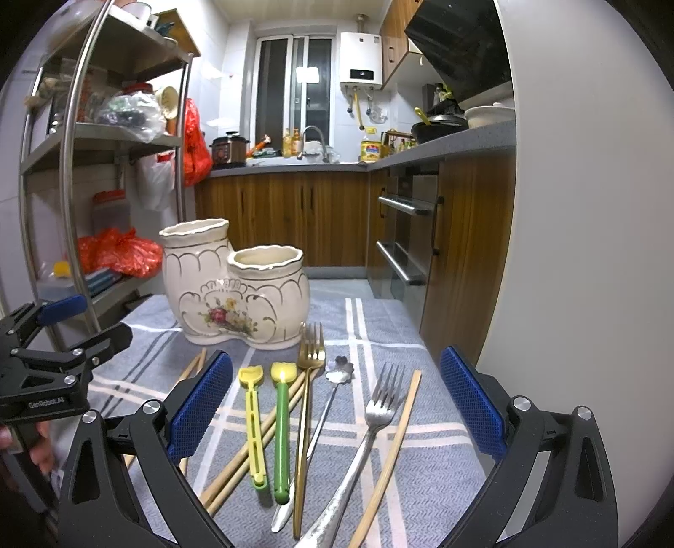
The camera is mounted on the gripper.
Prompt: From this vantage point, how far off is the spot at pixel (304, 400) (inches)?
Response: Roughly 7.7 inches.

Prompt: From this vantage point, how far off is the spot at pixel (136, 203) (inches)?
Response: Roughly 36.2 inches.

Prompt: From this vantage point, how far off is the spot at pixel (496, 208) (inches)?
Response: Roughly 14.3 inches.

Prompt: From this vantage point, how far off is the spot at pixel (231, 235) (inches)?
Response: Roughly 65.3 inches.

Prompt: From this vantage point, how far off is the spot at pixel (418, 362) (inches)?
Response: Roughly 9.8 inches.

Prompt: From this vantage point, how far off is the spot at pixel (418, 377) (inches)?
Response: Roughly 8.9 inches.

